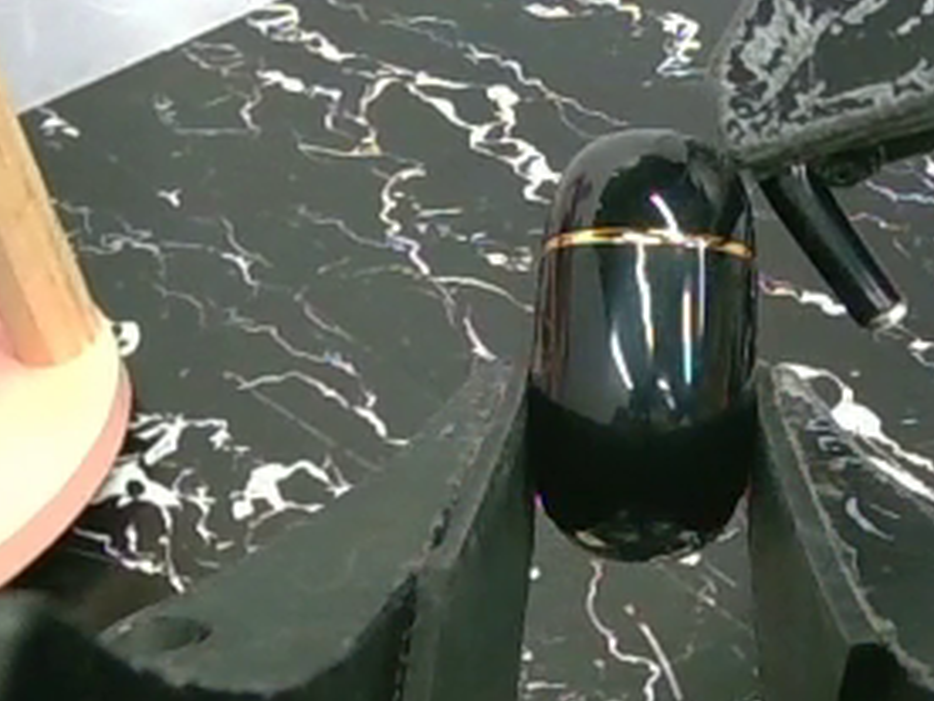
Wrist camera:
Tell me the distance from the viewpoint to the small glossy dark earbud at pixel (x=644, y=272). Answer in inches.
around 4.9 in
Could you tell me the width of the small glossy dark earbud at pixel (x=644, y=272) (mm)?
around 21 mm
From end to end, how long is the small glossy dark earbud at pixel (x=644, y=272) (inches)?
around 1.7 in
